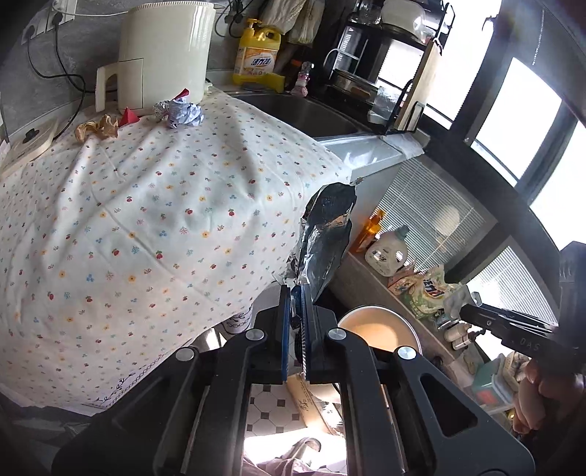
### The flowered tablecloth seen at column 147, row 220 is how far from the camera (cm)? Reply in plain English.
It's roughly 19.8 centimetres from the lens.

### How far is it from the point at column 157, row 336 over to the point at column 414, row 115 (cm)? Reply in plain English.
Around 81.1 centimetres.

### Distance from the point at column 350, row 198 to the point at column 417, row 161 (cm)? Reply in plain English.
~79.6 centimetres

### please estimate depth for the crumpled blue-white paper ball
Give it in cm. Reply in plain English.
Maybe 30.0 centimetres.

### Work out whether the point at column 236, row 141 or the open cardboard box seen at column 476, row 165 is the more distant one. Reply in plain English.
No open cardboard box in view, so I can't say.

